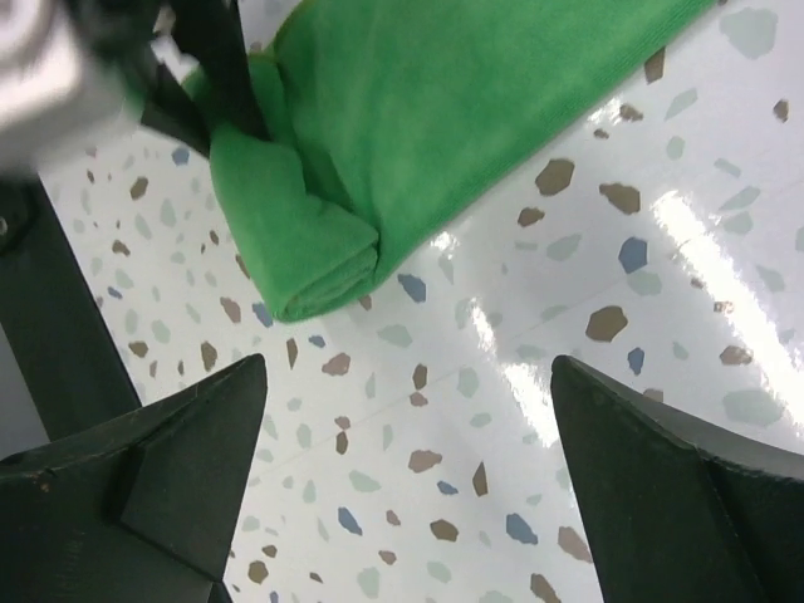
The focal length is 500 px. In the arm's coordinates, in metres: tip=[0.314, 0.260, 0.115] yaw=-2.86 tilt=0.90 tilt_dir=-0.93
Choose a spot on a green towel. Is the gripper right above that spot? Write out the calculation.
Green towel: pixel (400, 106)
Where the gripper would land: (494, 334)
Gap right in the picture ≈ -0.047 m
Gap up in the picture ≈ 0.115 m
Picture right, in the arm's axes = (cos(yaw), sin(yaw)) = (cos(-2.86), sin(-2.86)) = (-0.961, -0.278)
Picture up, in the arm's axes = (-sin(yaw), cos(yaw)) = (0.278, -0.961)
Move = gap right * picture right + gap up * picture up = -0.047 * (-0.961, -0.278) + 0.115 * (0.278, -0.961) = (0.077, -0.097) m
Goal = tip + move = (0.314, 0.260) + (0.077, -0.097) = (0.391, 0.163) m
Distance to move = sqrt(0.077^2 + (-0.097)^2) = 0.124 m
Lined up (within 0.02 m)? 0.124 >= 0.02, so no
